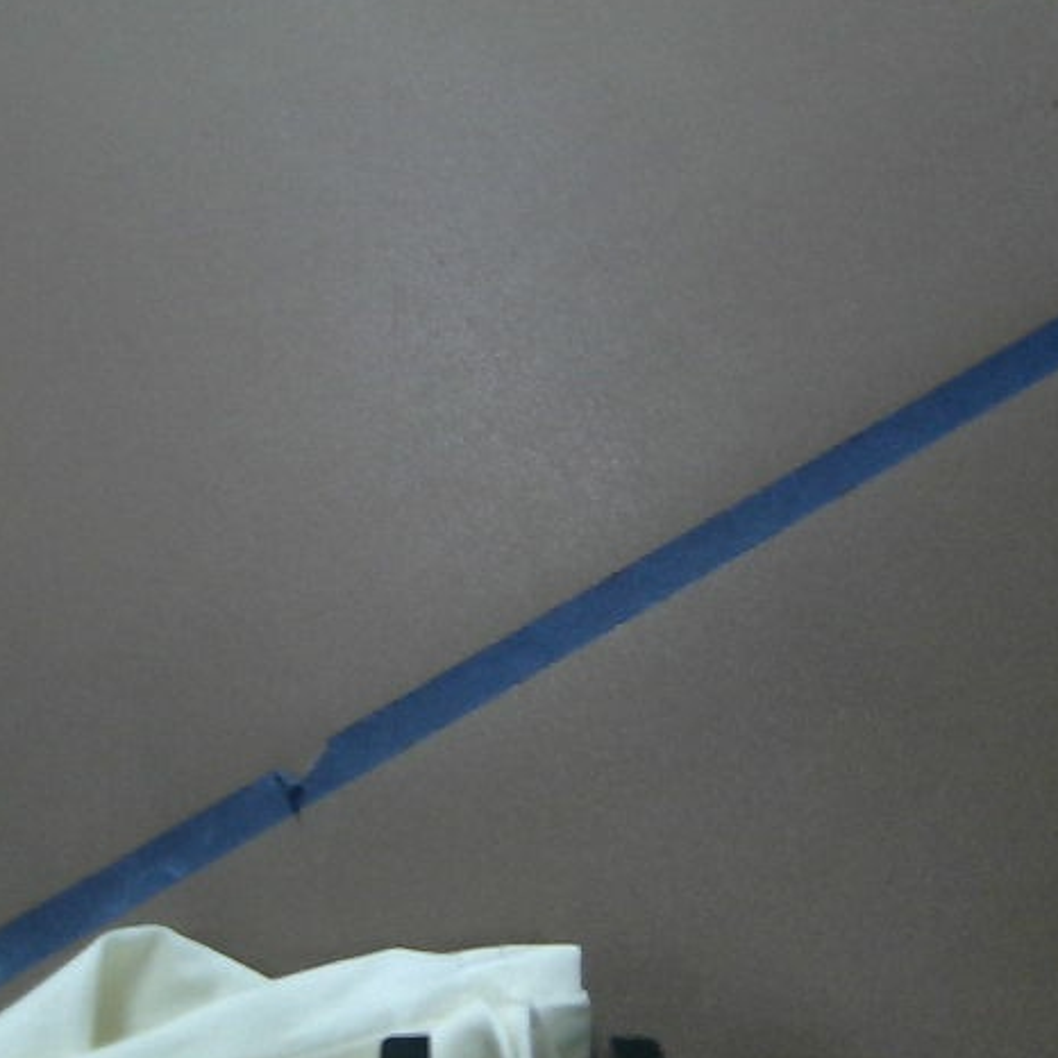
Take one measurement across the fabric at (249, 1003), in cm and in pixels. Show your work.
Physical size ≈ 10.0 cm
Edges: (14, 1003), (586, 1003)
Size in pixels = 586 - 14 = 572 px
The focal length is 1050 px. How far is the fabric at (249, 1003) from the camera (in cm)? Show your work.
Depth = focal length · physical size / size in pixels = 1050 · 10.0 / 572 = 18.4 cm
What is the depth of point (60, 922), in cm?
20.2
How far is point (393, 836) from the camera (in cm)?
19.9
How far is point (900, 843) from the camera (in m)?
0.185
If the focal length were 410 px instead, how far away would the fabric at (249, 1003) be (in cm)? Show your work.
Depth = focal length · physical size / size in pixels = 410 · 10.0 / 572 = 7.2 cm
